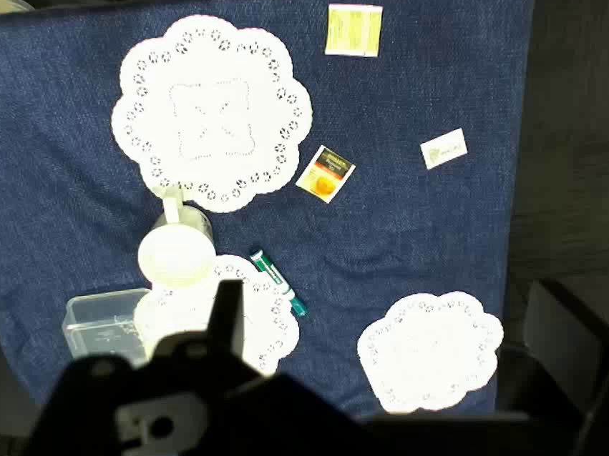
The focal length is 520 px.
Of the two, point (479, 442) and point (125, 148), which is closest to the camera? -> point (479, 442)
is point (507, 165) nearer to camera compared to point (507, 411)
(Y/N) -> Y
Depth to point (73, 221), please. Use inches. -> 28 inches
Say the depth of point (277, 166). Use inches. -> 28 inches
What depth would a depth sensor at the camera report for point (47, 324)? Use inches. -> 30 inches
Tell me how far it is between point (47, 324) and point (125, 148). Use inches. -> 12 inches
